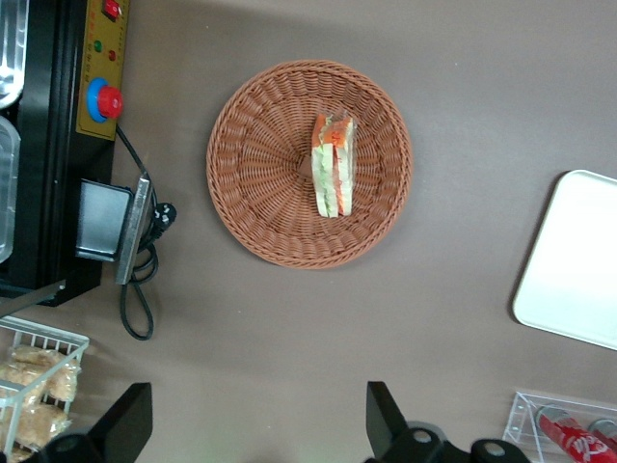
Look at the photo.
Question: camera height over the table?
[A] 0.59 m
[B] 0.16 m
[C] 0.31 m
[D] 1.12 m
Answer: [A]

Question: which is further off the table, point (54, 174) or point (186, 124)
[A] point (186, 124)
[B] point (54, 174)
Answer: [B]

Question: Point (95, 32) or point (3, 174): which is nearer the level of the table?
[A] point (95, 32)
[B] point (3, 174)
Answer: [A]

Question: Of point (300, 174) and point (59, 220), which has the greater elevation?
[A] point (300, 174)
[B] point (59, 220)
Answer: [B]

